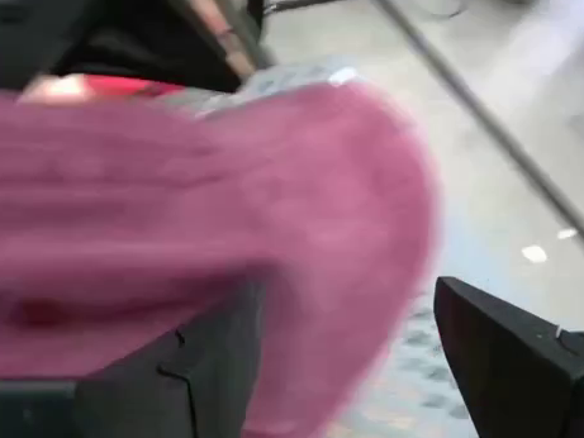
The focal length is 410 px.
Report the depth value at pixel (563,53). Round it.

Looks like 72 in.

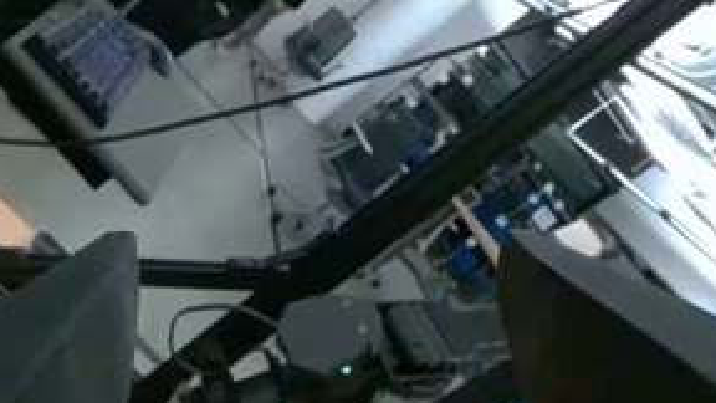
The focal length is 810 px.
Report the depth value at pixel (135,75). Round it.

Looks like 51 in.

